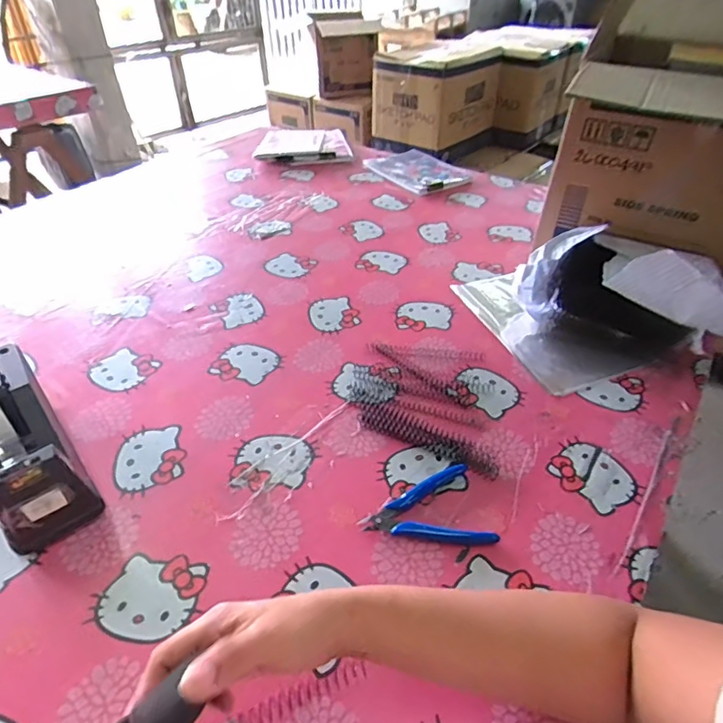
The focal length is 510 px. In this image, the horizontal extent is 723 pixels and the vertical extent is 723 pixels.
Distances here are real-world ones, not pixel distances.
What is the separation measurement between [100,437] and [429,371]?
1.276 feet

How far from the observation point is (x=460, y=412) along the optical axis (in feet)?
1.913

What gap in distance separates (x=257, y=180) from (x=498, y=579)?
98.6 cm

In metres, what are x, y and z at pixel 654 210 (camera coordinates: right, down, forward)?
(0.389, -0.201, 0.675)

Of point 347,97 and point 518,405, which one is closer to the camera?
point 518,405

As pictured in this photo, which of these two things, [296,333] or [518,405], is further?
[296,333]

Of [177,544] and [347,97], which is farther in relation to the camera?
[347,97]

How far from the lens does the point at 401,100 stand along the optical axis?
1.989 m

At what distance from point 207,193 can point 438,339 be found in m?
0.698

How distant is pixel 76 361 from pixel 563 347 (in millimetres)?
652

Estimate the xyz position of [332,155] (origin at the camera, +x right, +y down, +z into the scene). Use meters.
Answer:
(-0.069, -0.493, 1.215)

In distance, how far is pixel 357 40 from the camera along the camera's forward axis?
6.670 feet

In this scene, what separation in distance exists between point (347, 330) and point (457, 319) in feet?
0.524

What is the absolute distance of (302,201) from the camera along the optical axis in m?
1.057

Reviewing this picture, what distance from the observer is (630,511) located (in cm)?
49.7

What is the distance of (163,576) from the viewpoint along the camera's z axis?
443mm

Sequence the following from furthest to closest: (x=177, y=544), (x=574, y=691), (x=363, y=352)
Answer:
(x=363, y=352), (x=177, y=544), (x=574, y=691)

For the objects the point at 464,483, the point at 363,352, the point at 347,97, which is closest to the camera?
the point at 464,483

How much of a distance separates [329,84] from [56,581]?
7.536 ft

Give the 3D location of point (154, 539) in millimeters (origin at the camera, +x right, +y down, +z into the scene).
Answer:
(-191, 164, 470)

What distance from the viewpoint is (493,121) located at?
2.363 metres

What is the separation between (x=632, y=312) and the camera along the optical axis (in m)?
0.649

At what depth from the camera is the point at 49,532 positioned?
0.450 meters
